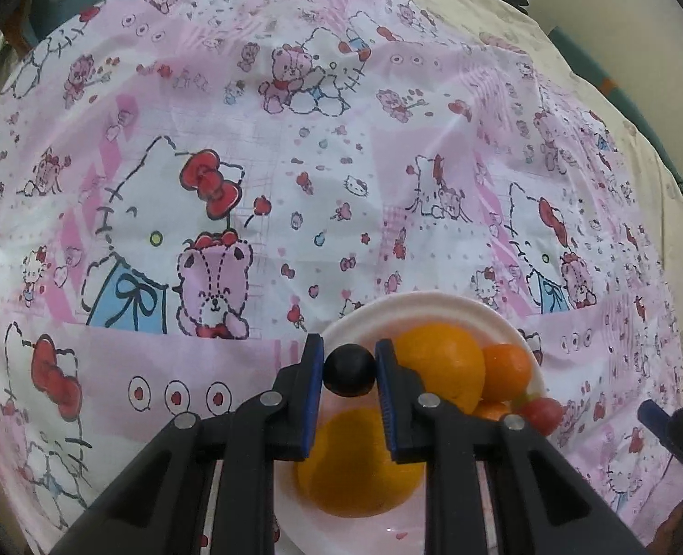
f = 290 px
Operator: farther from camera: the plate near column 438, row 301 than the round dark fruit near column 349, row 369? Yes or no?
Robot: Yes.
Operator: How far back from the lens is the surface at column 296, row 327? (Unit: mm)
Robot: 155 millimetres or so.
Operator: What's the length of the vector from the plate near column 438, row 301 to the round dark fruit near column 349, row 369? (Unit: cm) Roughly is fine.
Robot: 9 centimetres
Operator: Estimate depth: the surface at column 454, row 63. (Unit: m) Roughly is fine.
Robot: It's about 0.25 metres away.
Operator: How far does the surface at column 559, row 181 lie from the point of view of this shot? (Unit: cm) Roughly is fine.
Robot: Maybe 27 centimetres.
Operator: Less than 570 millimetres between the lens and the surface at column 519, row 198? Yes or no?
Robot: Yes.
